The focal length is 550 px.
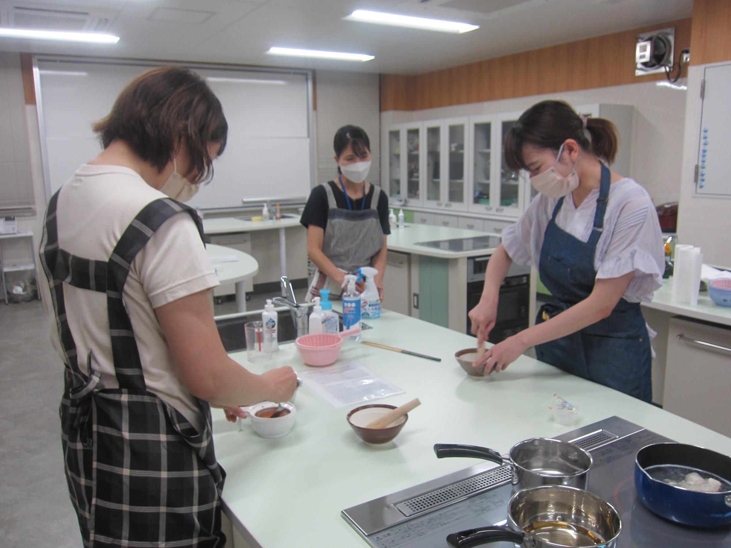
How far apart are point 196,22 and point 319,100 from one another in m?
2.85

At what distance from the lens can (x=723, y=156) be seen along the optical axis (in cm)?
381

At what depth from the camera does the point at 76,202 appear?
3.17 ft

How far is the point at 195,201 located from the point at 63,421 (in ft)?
19.0

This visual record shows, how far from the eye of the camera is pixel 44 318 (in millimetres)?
5449

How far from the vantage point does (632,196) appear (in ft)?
5.01

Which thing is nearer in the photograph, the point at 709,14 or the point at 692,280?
the point at 692,280

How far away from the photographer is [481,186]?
6227 millimetres

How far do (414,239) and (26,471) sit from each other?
9.56ft

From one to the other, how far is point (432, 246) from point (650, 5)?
2.45 m

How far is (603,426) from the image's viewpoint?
4.32 ft

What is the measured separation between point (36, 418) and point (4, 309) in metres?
3.01

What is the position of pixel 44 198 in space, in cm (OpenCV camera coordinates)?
(-348, -82, 596)

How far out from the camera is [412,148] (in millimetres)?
7098

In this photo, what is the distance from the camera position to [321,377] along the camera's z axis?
1.67m

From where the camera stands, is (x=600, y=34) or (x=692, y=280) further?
(x=600, y=34)

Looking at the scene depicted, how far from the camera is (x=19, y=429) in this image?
3207mm

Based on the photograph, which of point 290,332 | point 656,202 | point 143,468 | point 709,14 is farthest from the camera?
point 656,202

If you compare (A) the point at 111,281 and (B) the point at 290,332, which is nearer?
(A) the point at 111,281

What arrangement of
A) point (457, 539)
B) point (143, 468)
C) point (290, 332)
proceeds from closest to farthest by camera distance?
point (457, 539) → point (143, 468) → point (290, 332)

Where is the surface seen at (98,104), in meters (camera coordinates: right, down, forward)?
(-2.90, -1.84, 5.96)

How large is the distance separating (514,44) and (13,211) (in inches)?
216

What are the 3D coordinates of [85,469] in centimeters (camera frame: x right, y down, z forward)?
(-53, 37, 104)
